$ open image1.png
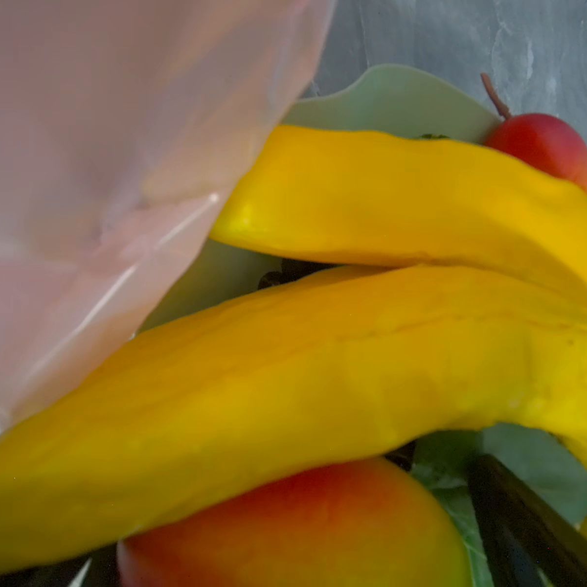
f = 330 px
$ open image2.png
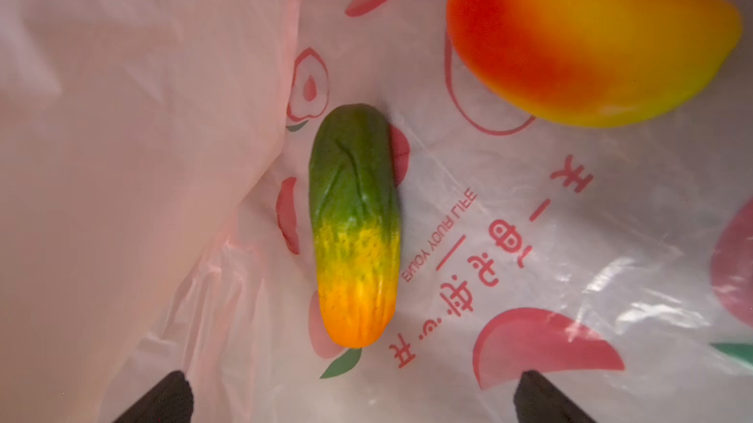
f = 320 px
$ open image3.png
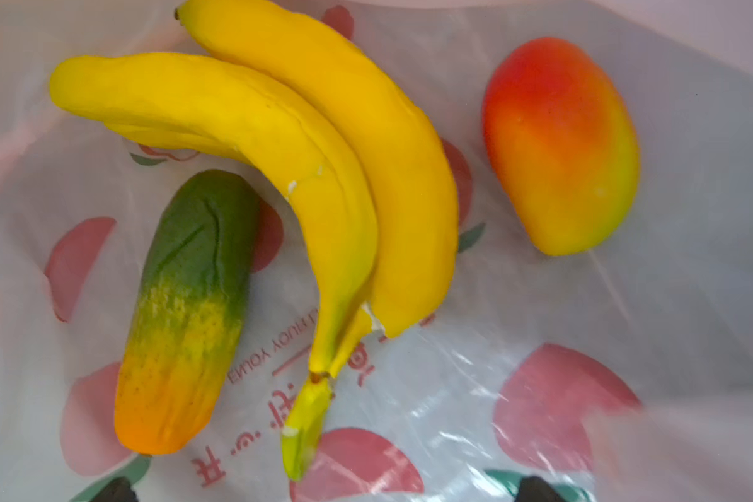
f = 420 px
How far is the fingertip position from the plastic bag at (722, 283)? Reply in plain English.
The gap from the gripper tips to the plastic bag at (722, 283) is around 7.2 inches.
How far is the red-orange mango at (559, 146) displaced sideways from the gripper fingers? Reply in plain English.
The side offset from the fingertips to the red-orange mango at (559, 146) works out to 3.5 inches right.
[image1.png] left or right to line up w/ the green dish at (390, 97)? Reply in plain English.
To line up with the green dish at (390, 97), the gripper must shift right.
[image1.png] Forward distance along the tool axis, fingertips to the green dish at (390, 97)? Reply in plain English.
Along the gripper's pointing direction, the green dish at (390, 97) lies ahead of the fingertips by 3.8 inches.
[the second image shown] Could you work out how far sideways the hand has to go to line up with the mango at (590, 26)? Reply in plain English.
The left-right offset of the mango at (590, 26) with respect to the end effector is 3.2 inches right.
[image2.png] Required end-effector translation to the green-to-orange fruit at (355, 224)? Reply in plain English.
In the end effector's own frame, reaching the green-to-orange fruit at (355, 224) takes a move of 0.0 inches right, 0.2 inches up and 3.1 inches forward.
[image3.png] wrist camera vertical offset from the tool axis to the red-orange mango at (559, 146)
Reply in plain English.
The tool-frame vertical offset from the gripper line to the red-orange mango at (559, 146) comes out to 2.0 inches up.
